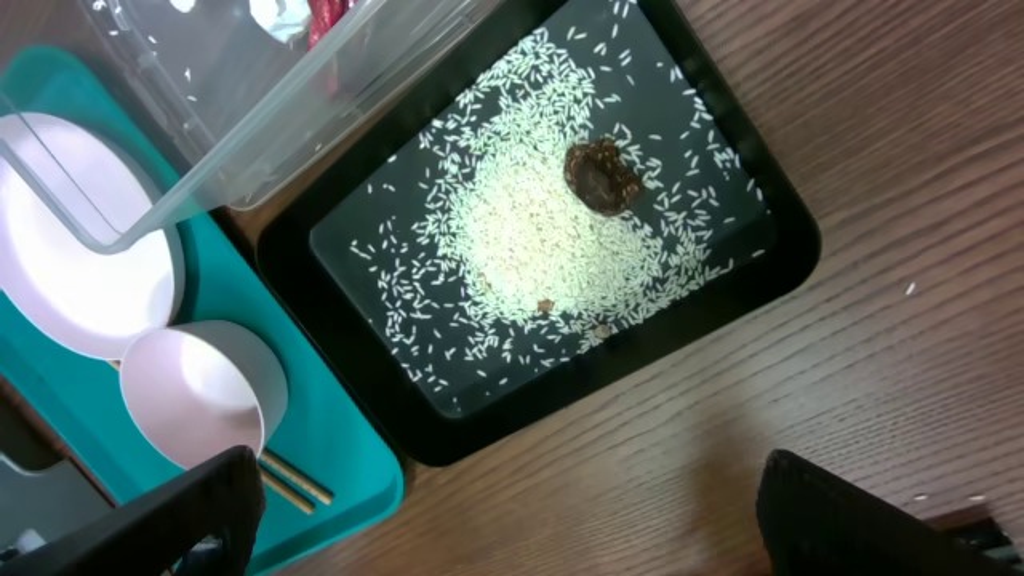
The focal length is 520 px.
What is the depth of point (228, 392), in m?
0.41
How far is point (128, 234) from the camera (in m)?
0.25
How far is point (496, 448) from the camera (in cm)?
36.8
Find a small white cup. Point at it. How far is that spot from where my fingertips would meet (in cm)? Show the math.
Where the fingertips would meet: pixel (506, 476), depth ≈ 9.5 cm
Small white cup: pixel (204, 384), depth ≈ 40.4 cm
Ahead = object depth - fingertip depth = 40.4 - 9.5 = 30.9 cm
Right of the fingertips ≈ -23.8 cm
Down from the fingertips ≈ 4.3 cm
Distance = √(ahead² + right² + down²) = √(30.9² + (-23.8)² + 4.3²) = 39.2 cm
